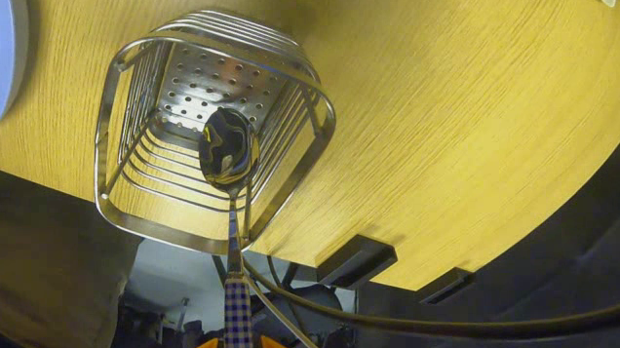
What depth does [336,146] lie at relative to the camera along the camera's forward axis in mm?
228

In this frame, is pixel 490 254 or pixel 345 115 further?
pixel 490 254

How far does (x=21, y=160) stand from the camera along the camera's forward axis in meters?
0.20

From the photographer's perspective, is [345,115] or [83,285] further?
[83,285]

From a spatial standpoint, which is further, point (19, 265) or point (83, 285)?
point (83, 285)

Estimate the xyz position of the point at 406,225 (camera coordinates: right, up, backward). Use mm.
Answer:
(95, -53, -295)

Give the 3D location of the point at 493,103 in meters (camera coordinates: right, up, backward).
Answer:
(0.147, 0.067, -0.217)

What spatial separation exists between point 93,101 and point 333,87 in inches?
6.37

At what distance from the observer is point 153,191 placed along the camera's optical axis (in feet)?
0.77

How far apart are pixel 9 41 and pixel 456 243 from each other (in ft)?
1.49

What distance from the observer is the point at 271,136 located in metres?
0.21

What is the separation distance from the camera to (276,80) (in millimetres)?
186

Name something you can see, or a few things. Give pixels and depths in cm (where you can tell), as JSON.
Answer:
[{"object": "spoon", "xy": [234, 244]}, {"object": "wooden table", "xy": [438, 67], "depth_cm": 19.5}, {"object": "wire cutlery holder", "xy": [122, 136]}, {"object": "cable", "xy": [487, 326]}]

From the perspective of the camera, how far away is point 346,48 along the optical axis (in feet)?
0.60

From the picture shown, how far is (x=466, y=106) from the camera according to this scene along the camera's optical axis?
0.22 meters

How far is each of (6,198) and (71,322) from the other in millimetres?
205

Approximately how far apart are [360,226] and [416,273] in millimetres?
135

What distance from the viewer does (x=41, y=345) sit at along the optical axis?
0.19 meters
